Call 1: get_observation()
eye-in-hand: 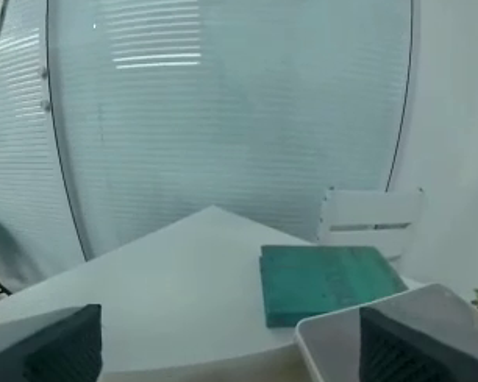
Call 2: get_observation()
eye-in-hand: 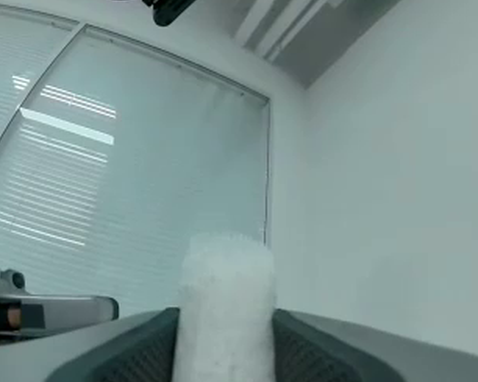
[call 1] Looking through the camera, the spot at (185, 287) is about 400 millimetres away.
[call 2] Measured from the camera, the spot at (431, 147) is 734 millimetres away.
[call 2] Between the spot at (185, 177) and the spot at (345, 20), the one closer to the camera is the spot at (185, 177).
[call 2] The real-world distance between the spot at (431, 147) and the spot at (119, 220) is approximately 1155 millimetres.
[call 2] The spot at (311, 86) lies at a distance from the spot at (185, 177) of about 1263 millimetres.
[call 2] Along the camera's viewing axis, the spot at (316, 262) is 1071 millimetres out.
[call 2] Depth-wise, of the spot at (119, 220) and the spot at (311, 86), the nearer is the spot at (119, 220).
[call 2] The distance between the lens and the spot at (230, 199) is 1008 millimetres.
